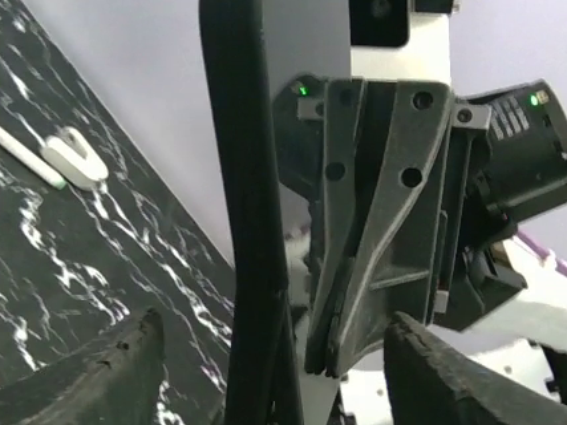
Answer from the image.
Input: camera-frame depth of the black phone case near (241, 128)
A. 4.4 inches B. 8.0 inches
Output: A.
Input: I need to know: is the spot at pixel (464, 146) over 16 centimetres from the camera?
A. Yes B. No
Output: A.
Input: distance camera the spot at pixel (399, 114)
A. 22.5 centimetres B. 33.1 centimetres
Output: A.
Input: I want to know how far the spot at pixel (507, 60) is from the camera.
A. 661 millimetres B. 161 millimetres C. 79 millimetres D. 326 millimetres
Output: A.
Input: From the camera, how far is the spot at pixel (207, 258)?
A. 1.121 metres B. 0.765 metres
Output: B.
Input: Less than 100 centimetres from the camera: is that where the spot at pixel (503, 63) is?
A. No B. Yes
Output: B.
